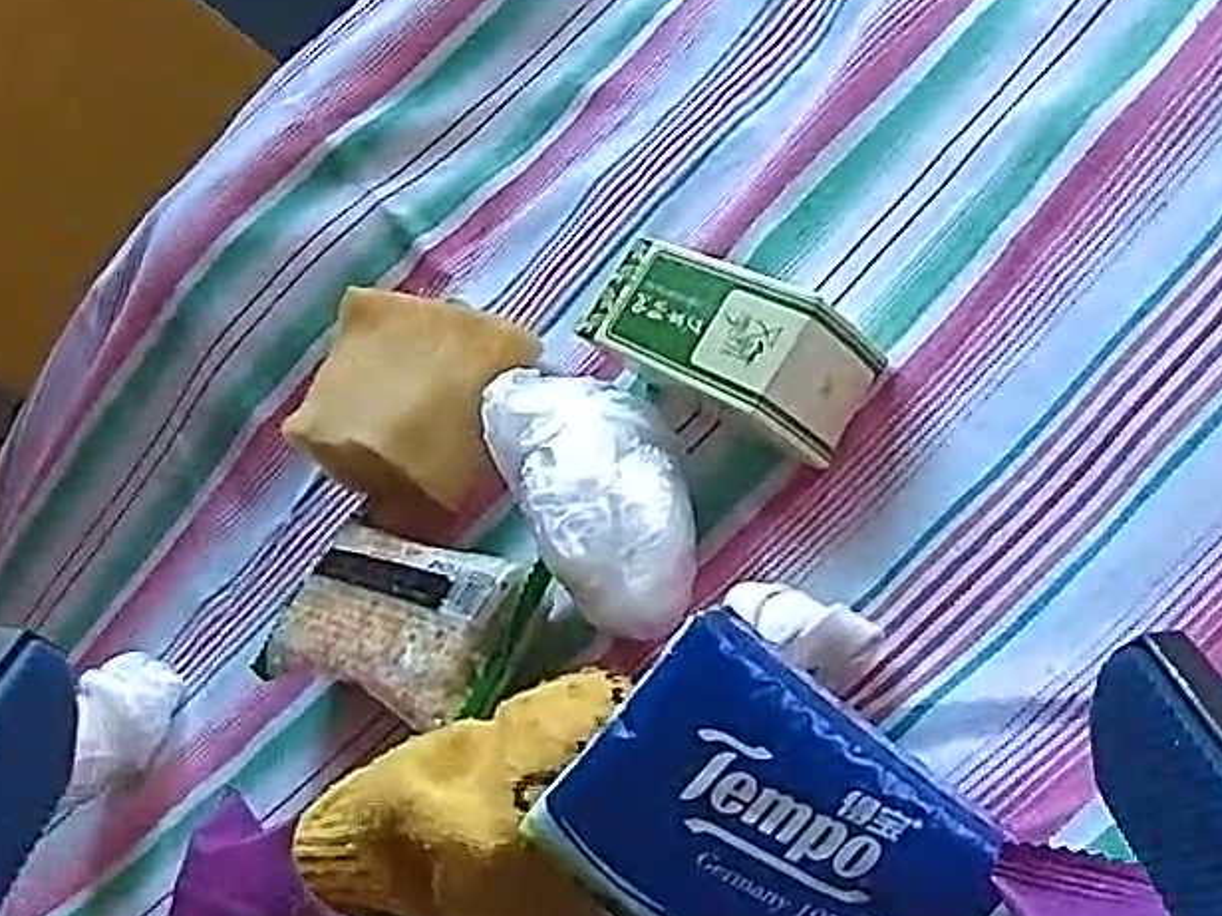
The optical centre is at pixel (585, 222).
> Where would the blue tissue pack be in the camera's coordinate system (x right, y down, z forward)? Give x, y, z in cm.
(3.1, 9.4, 18.5)
